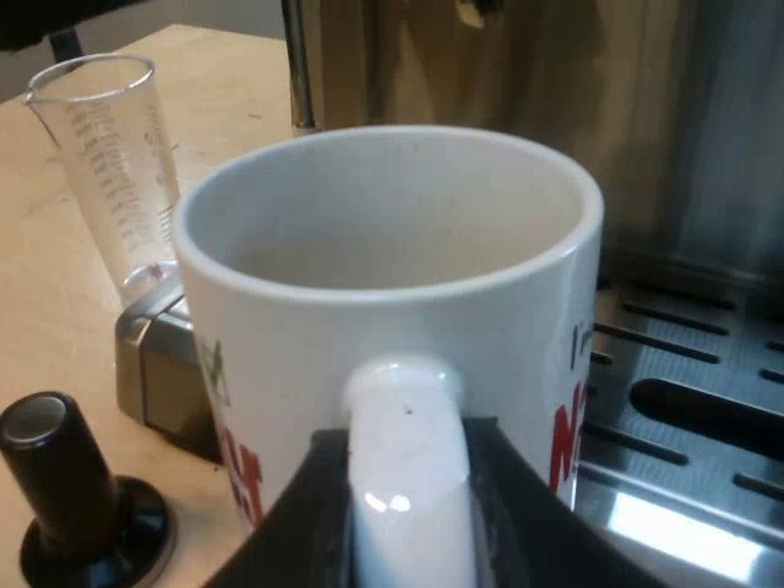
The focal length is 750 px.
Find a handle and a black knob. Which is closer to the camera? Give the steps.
Handle: pixel (409, 468), depth ≈ 9.5 cm
Black knob: pixel (102, 529), depth ≈ 24.7 cm
Depths: 9.5 < 24.7
Answer: handle
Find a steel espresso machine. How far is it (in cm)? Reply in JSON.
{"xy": [659, 92], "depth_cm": 25.5}
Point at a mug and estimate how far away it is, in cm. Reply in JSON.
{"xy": [390, 281], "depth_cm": 19.1}
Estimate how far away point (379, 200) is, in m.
0.18
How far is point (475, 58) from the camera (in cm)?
27.6
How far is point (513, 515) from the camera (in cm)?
8.1
